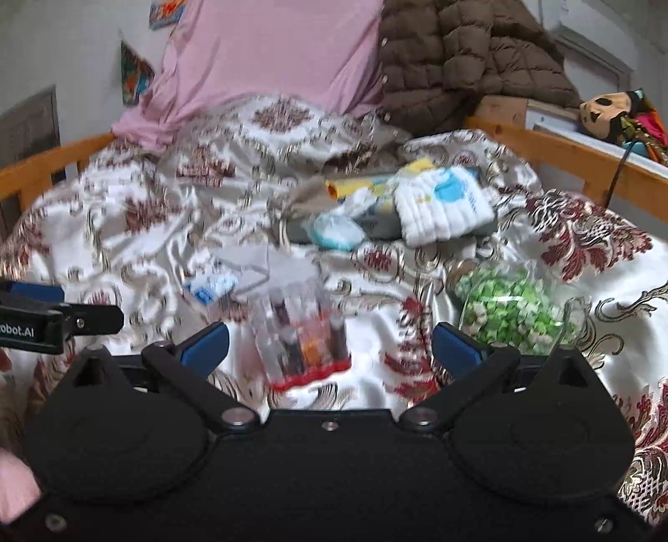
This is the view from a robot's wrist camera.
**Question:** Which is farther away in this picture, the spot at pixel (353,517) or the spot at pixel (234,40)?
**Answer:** spot at pixel (234,40)

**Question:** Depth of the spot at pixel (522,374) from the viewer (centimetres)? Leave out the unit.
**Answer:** 8.3

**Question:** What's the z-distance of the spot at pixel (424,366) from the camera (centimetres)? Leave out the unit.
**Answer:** 28.1

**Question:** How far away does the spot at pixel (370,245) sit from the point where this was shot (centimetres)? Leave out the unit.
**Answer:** 42.0

